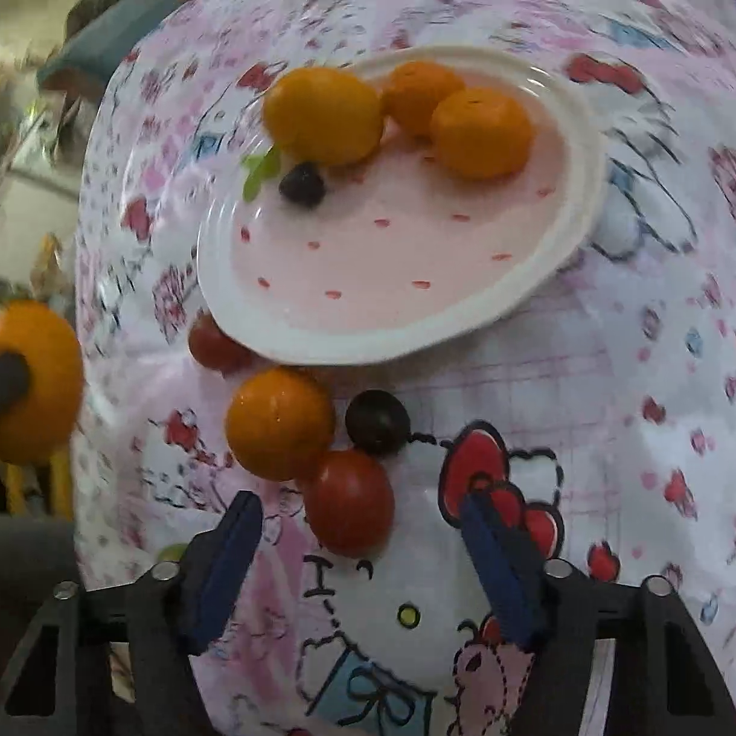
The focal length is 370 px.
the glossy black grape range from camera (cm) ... 13.0
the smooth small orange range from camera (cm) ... 12.5
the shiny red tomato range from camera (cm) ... 12.0
